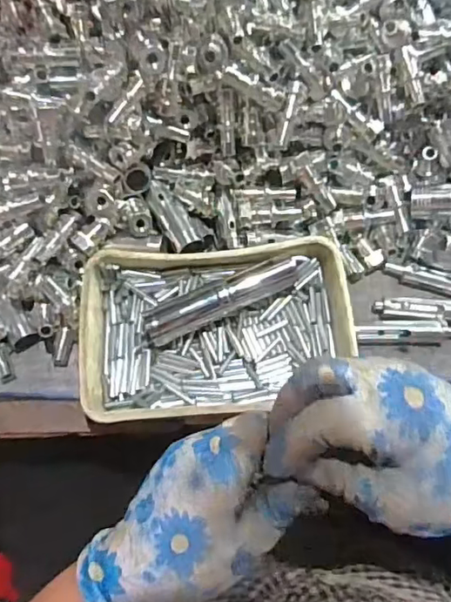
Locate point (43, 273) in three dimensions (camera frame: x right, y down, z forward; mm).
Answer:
(-148, -23, 440)

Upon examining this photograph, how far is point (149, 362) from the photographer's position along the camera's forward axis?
0.424 m

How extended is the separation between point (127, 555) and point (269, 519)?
0.077m

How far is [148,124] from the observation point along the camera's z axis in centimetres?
41.5

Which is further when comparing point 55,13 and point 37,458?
point 37,458

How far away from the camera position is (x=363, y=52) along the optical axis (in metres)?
0.455

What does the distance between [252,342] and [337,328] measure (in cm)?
6.9

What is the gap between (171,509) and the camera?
0.281 meters

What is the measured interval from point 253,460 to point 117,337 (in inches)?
7.22

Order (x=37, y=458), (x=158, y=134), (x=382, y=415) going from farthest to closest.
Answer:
1. (x=37, y=458)
2. (x=158, y=134)
3. (x=382, y=415)

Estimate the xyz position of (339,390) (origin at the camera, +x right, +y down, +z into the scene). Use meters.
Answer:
(0.056, 0.044, 0.266)

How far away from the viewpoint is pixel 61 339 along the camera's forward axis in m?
0.432

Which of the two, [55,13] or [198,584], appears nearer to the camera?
[198,584]

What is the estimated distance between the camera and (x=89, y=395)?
39.0 cm

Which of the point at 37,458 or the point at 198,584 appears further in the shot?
the point at 37,458

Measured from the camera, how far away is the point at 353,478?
26.7 cm

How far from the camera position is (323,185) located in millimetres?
444

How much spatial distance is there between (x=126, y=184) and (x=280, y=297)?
155mm

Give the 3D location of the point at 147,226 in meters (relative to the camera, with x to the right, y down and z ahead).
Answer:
(-0.062, -0.060, 0.432)

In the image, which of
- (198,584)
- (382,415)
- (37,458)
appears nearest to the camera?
(382,415)

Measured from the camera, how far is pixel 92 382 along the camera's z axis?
398 millimetres

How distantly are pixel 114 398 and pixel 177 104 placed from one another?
23.1 cm
